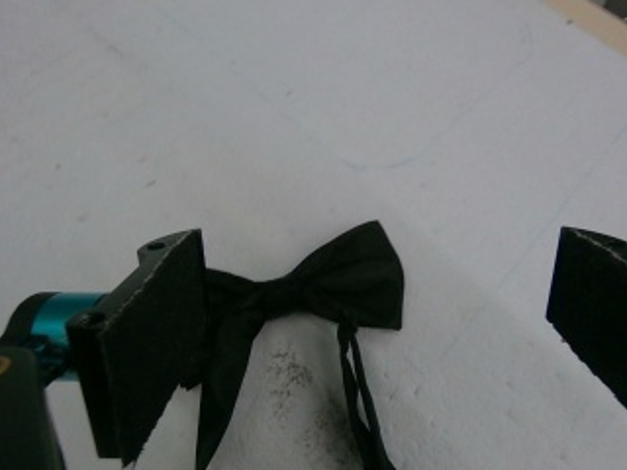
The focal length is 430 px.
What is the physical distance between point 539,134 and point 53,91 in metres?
0.26

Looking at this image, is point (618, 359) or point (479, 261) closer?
point (618, 359)

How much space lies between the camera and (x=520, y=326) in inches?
7.18

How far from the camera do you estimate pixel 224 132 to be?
0.22 metres

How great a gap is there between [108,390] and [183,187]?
149 mm

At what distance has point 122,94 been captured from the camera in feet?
0.74

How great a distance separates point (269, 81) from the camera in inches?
9.32

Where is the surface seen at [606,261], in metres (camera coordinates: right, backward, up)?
(0.058, -0.082, -0.005)

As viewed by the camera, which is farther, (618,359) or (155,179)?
(155,179)

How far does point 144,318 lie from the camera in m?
0.07

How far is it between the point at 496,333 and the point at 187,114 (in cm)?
18.3

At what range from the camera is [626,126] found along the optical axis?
24.0 centimetres

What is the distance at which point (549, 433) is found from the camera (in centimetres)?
16.3

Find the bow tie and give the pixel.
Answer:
[349,281]

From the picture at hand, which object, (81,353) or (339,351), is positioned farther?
(339,351)

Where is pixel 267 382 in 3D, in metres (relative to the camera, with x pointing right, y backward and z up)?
(-0.018, -0.167, -0.058)

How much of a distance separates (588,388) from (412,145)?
0.452 feet

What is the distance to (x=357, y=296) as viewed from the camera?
17.6 cm
